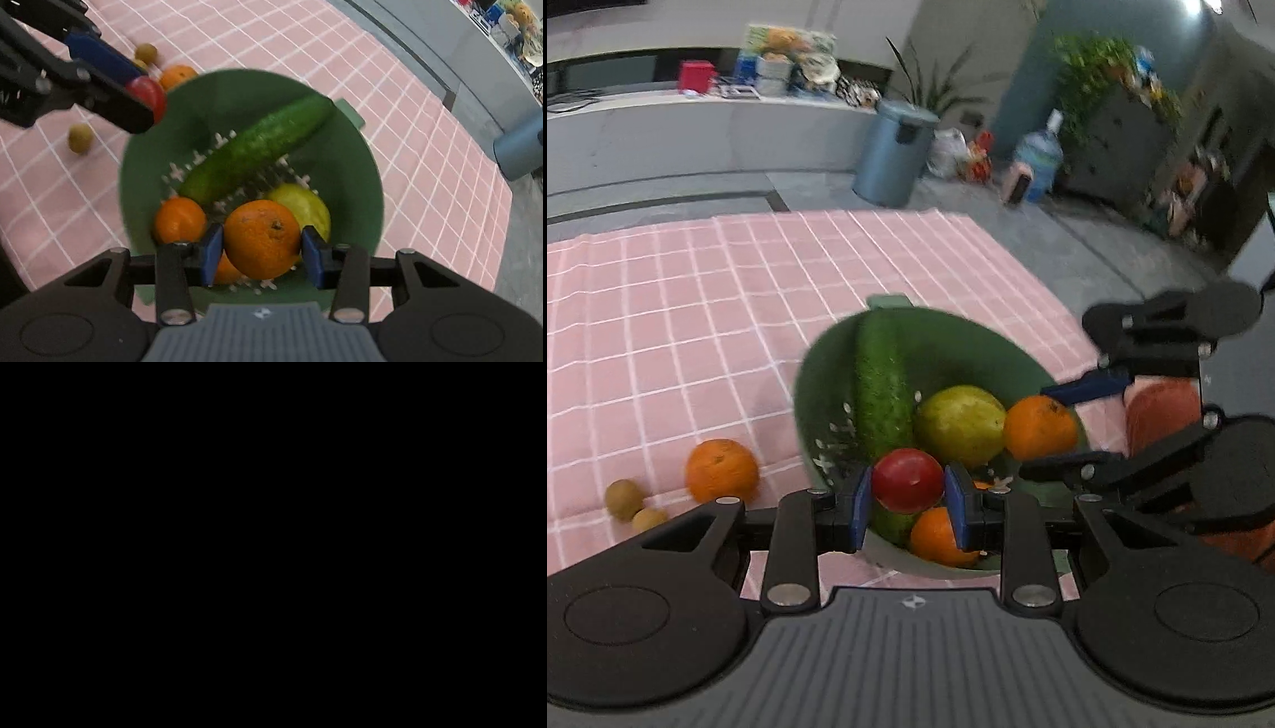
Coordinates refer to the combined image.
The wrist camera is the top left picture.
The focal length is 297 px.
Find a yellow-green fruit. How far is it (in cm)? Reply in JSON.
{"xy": [307, 204], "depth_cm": 21.6}
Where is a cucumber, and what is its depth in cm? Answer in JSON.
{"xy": [252, 148], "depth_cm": 22.0}
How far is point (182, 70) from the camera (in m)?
0.267
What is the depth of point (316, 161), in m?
0.267
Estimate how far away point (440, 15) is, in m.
1.154
